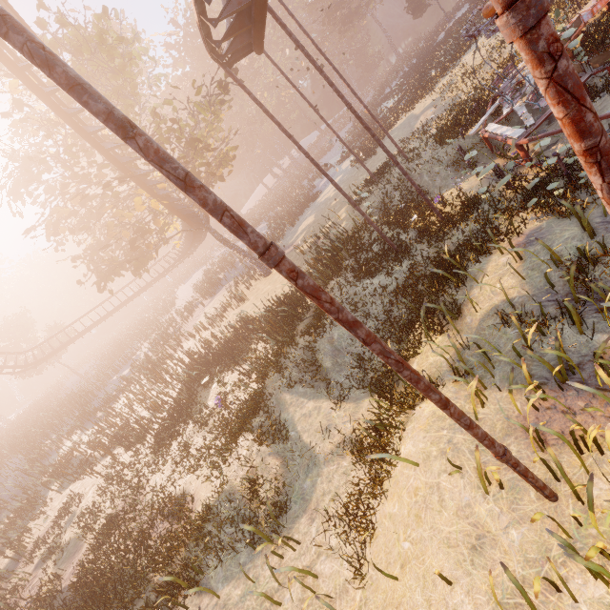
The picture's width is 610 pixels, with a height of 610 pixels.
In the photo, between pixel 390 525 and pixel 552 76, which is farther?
pixel 390 525

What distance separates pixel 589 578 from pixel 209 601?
7.94m

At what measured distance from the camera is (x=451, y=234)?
1137cm

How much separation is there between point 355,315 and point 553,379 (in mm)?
6993

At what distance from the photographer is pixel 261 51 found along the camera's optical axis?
958 cm

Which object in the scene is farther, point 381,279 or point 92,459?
point 92,459

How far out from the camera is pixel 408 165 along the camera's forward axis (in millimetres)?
17391

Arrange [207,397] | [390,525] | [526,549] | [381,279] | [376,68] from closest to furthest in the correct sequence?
[526,549] < [390,525] < [381,279] < [207,397] < [376,68]

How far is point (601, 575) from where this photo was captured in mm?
3375

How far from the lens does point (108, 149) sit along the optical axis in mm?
14211

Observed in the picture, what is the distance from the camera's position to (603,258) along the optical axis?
21.3 ft

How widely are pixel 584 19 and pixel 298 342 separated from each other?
1749 centimetres

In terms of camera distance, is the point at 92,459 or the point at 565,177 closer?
the point at 565,177

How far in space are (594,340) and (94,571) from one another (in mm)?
15971

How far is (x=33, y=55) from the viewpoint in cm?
196

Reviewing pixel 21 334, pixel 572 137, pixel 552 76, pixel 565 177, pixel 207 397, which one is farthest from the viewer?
pixel 21 334

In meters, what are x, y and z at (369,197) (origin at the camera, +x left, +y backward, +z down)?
(-3.96, -18.77, -6.60)

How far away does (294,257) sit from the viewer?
77.8 ft

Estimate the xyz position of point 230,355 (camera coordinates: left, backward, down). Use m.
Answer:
(4.25, -17.31, 2.84)

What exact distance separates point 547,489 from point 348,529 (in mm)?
4331

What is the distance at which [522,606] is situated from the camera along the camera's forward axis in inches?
151

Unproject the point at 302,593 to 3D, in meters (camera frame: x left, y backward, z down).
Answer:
(0.05, -6.71, 6.35)

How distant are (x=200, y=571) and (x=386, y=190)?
60.2 ft
